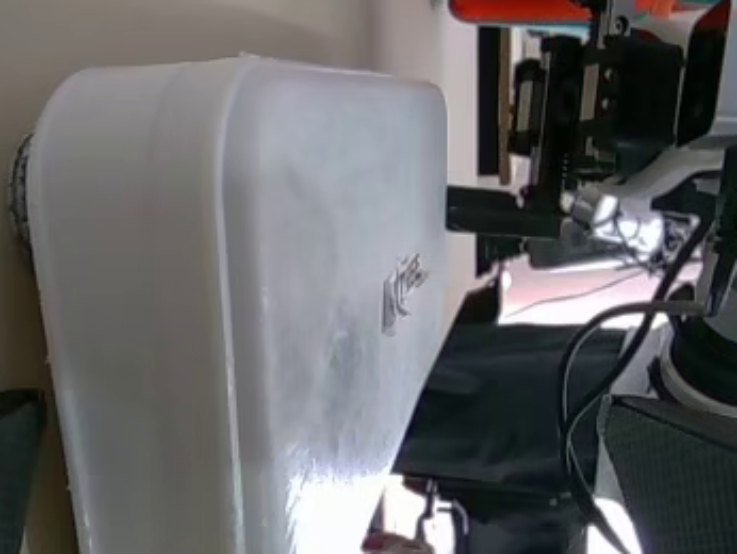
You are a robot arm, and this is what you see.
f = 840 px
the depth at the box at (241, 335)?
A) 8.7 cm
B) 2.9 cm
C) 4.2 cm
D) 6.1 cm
A)
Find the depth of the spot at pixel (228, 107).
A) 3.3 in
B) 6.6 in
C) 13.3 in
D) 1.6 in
A)
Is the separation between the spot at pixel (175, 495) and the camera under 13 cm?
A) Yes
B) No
A)
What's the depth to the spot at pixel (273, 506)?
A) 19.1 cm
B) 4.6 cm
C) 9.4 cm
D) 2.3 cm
C)
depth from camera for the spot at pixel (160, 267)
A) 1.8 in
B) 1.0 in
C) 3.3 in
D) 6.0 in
C)
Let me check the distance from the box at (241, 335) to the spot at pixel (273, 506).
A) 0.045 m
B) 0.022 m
B)
